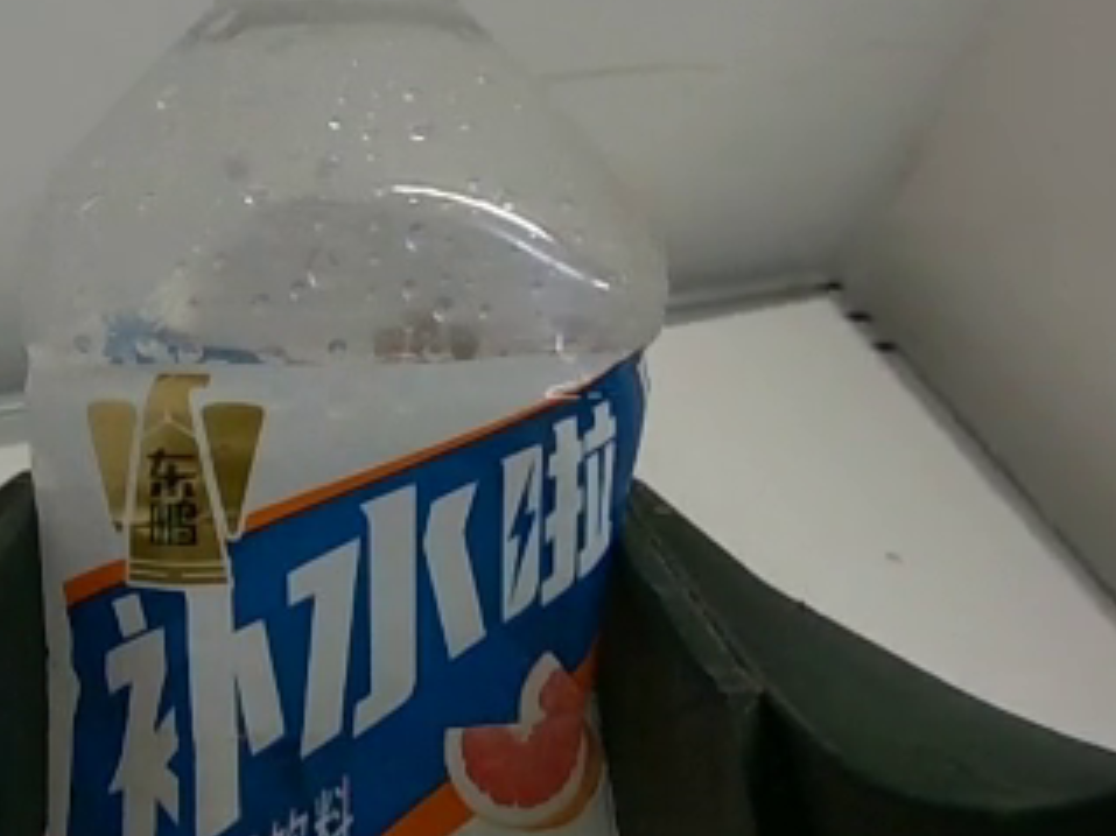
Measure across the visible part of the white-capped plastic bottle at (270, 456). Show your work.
Real size ≈ 5.4 cm
Edges: (36, 456), (631, 456)
Size in the image = 631 − 36 = 595 px
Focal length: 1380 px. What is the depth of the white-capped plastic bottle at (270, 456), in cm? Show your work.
Depth = focal length × real size ÷ size in the image = 1380 × 5.4 ÷ 595 = 12.5 cm
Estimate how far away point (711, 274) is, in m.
0.91
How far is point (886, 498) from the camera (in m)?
0.77
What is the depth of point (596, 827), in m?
0.12
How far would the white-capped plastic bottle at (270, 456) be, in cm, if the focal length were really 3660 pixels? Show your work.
Depth = focal length × real size ÷ size in the image = 3660 × 5.4 ÷ 595 = 33.2 cm
